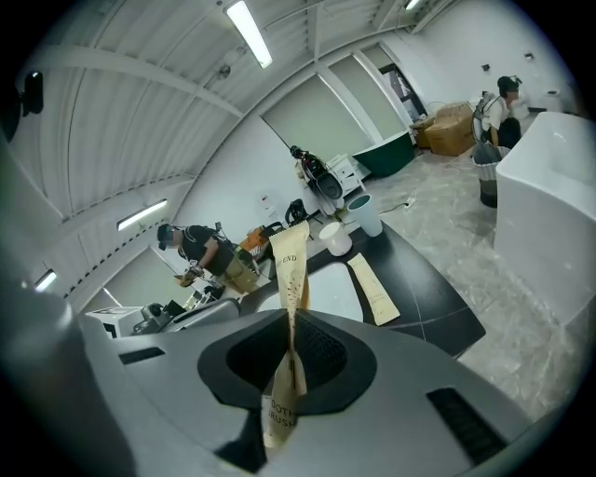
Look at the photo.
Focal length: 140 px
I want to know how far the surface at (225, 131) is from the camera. 2.34 m
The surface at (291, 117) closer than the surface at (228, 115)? no
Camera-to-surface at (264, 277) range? 2.65 m
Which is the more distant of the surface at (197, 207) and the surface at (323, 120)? the surface at (197, 207)
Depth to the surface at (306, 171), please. 2.12 m
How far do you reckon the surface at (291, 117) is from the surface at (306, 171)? 1.52 m
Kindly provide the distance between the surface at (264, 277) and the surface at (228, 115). 3.28 m
